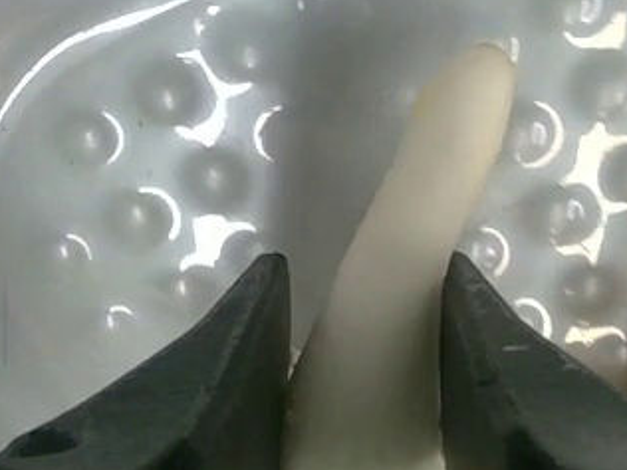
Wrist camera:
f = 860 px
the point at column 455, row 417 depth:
10.8 cm
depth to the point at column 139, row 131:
16.1 cm
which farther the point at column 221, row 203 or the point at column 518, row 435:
The point at column 221, row 203
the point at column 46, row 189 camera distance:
16.7 cm
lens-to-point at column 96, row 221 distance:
16.8 cm
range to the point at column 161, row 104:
15.8 cm
